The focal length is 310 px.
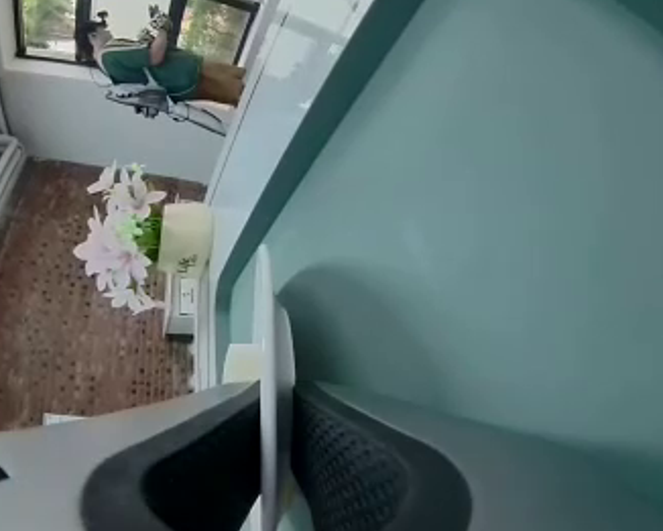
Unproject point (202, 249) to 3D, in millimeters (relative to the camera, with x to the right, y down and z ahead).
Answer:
(-194, -23, 436)

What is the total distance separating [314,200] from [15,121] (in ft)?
12.912

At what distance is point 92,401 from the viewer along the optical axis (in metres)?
2.034

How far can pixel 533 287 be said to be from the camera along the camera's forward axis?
0.071m

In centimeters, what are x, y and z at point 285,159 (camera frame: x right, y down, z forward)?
(-2.7, -6.3, 17.6)

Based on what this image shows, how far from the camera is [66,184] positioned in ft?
8.272

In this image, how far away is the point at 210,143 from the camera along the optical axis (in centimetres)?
299.0

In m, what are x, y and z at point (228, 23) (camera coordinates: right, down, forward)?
(-0.849, -2.112, 2.114)

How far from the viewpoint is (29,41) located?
63.30 inches

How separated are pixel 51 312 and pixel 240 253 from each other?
3.042m

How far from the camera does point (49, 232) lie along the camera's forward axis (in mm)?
2279

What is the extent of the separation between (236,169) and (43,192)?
11.657ft

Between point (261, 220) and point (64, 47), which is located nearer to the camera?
point (261, 220)

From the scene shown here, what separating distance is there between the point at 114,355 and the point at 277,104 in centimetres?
291.9

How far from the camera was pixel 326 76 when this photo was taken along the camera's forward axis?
0.436ft

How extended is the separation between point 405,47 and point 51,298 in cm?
326.4

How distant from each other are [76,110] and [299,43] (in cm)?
339.3

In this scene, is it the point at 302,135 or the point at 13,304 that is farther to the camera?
the point at 13,304

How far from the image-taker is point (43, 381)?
1.854 meters

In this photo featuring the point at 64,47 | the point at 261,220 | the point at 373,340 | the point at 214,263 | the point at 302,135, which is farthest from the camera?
the point at 64,47

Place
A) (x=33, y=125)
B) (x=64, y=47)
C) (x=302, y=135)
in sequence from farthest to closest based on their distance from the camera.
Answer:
(x=33, y=125) → (x=64, y=47) → (x=302, y=135)

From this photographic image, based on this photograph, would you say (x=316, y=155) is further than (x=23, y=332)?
No

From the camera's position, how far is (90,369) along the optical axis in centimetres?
212.4
